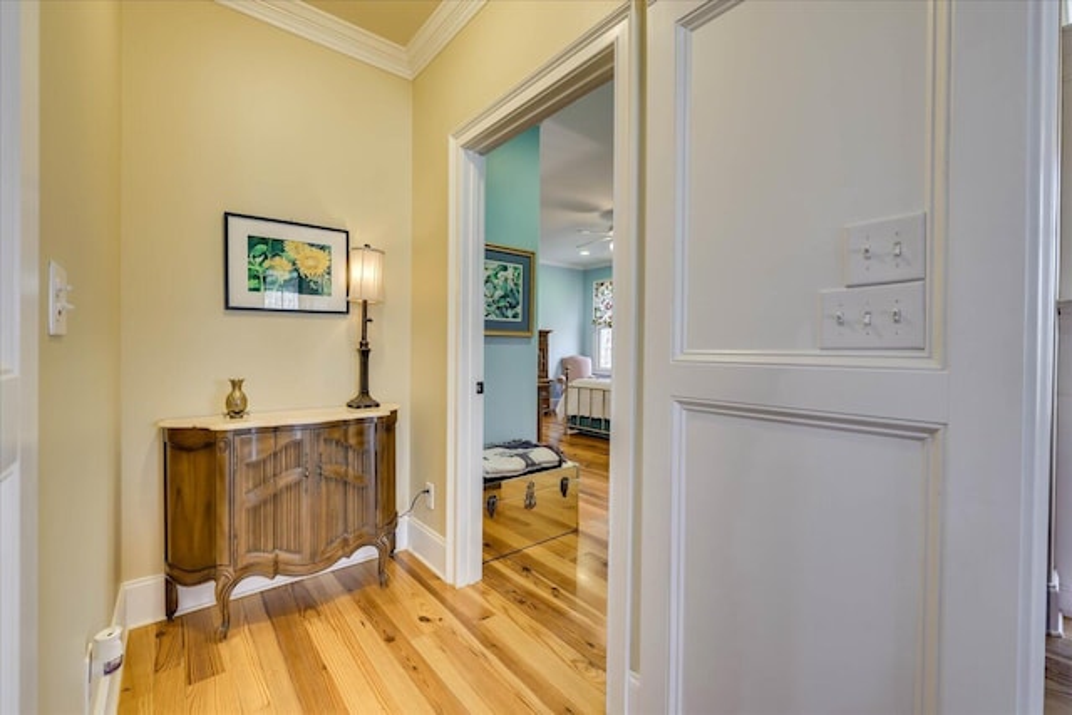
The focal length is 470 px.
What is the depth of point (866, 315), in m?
0.849
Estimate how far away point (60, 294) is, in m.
0.844
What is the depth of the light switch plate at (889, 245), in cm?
83.3
